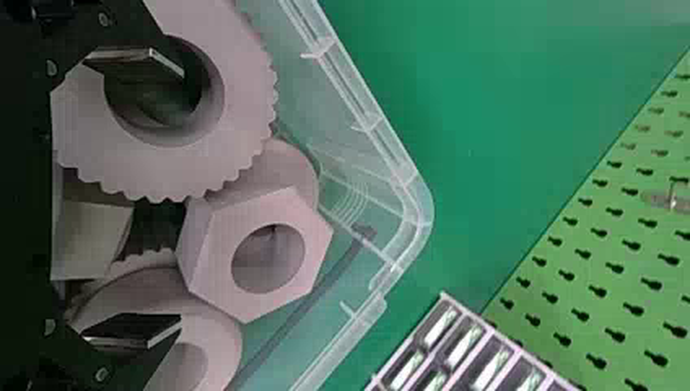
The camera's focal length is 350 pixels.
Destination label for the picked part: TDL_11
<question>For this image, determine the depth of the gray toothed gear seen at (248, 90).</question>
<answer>17.7 cm</answer>
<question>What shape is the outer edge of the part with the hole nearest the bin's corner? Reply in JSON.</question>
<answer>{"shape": "hexagon"}</answer>
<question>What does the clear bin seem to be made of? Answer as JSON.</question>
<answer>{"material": "plastic"}</answer>
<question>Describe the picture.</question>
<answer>A gripper is over a clear bin of pale gray parts, including a large toothed gear, on a green surface beside a green perforated panel and a tray with slots.</answer>
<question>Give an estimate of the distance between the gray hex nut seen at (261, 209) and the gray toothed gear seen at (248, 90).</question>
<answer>6.8 cm</answer>
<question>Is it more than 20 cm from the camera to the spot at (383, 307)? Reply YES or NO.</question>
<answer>YES</answer>
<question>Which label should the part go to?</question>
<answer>TDL_11</answer>
